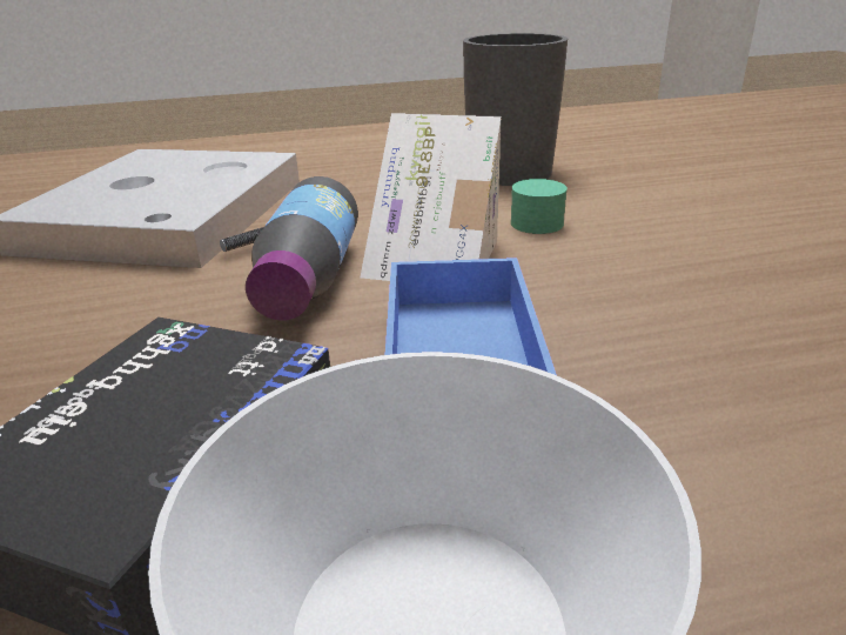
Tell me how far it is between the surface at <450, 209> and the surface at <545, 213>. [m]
0.074
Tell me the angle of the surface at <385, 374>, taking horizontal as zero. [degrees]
79
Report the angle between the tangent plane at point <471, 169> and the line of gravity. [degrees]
42
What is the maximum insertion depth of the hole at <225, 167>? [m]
0.004
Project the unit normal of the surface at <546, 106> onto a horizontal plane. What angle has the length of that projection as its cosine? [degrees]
3
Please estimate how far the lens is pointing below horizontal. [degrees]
30
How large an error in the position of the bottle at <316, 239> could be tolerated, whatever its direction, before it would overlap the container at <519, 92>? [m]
0.139
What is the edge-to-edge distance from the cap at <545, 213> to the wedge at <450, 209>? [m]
0.021
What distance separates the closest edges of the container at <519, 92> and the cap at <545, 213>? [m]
0.060
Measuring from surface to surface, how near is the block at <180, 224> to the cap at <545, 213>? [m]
0.170
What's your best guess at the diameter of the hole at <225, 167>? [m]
0.031
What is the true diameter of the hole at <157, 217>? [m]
0.015
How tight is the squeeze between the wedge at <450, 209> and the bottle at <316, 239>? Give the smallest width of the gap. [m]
0.010
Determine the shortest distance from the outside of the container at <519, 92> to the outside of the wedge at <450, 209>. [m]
0.100
